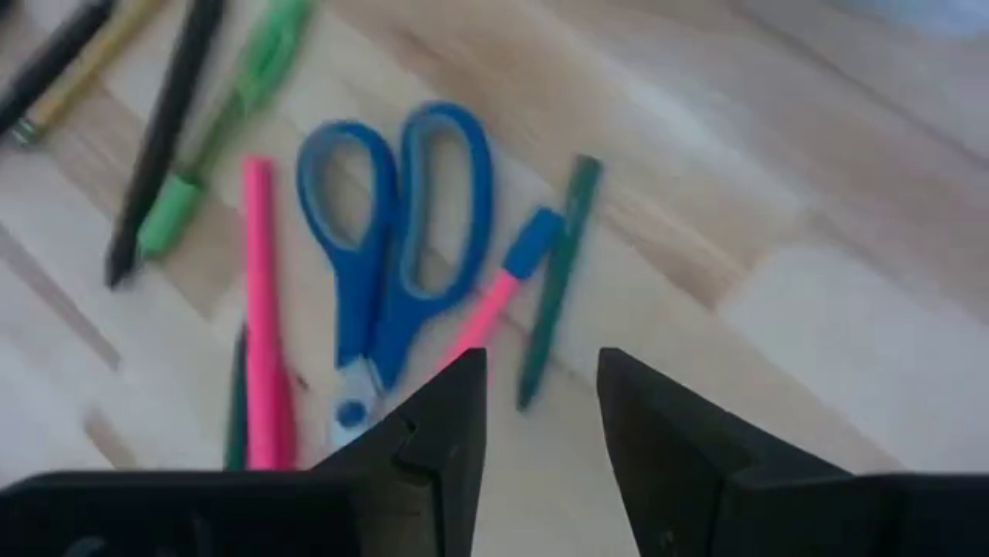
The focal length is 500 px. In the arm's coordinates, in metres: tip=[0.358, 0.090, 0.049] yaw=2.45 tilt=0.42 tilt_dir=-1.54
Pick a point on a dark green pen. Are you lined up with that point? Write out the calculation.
Dark green pen: pixel (557, 269)
Going straight down, the gripper lands at: (580, 328)
Offset right in the image ≈ -0.009 m
Offset up in the image ≈ 0.020 m
Image right, in the arm's axes = (cos(yaw), sin(yaw)) = (cos(2.45), sin(2.45)) = (-0.770, 0.638)
Image up, in the arm's axes = (-sin(yaw), cos(yaw)) = (-0.638, -0.770)
Move = offset right × image right + offset up × image up = -0.009 × (-0.770, 0.638) + 0.020 × (-0.638, -0.770) = (-0.006, -0.021) m
Target = tip + move = (0.358, 0.090) + (-0.006, -0.021) = (0.352, 0.069) m
Length of the move = √((-0.006)² + (-0.021)²) = 0.022 m
Lined up (within 0.02 m)? 0.022 ≥ 0.02, so no
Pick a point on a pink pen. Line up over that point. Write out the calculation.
Pink pen: pixel (265, 311)
Going straight down, the gripper lands at: (580, 328)
Offset right in the image ≈ -0.123 m
Offset up in the image ≈ 0.002 m
Image right, in the arm's axes = (cos(yaw), sin(yaw)) = (cos(2.45), sin(2.45)) = (-0.770, 0.638)
Image up, in the arm's axes = (-sin(yaw), cos(yaw)) = (-0.638, -0.770)
Move = offset right × image right + offset up × image up = -0.123 × (-0.770, 0.638) + 0.002 × (-0.638, -0.770) = (0.093, -0.080) m
Target = tip + move = (0.358, 0.090) + (0.093, -0.080) = (0.451, 0.010) m
Length of the move = √(0.093² + (-0.080)²) = 0.123 m
Lined up already (within 0.02 m)? 0.123 ≥ 0.02, so no
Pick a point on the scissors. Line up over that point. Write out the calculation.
Scissors: pixel (384, 256)
Going straight down, the gripper lands at: (580, 328)
Offset right in the image ≈ -0.071 m
Offset up in the image ≈ 0.024 m
Image right, in the arm's axes = (cos(yaw), sin(yaw)) = (cos(2.45), sin(2.45)) = (-0.770, 0.638)
Image up, in the arm's axes = (-sin(yaw), cos(yaw)) = (-0.638, -0.770)
Move = offset right × image right + offset up × image up = -0.071 × (-0.770, 0.638) + 0.024 × (-0.638, -0.770) = (0.039, -0.064) m
Target = tip + move = (0.358, 0.090) + (0.039, -0.064) = (0.397, 0.026) m
Length of the move = √(0.039² + (-0.064)²) = 0.075 m
Lined up already (within 0.02 m)? 0.075 ≥ 0.02, so no
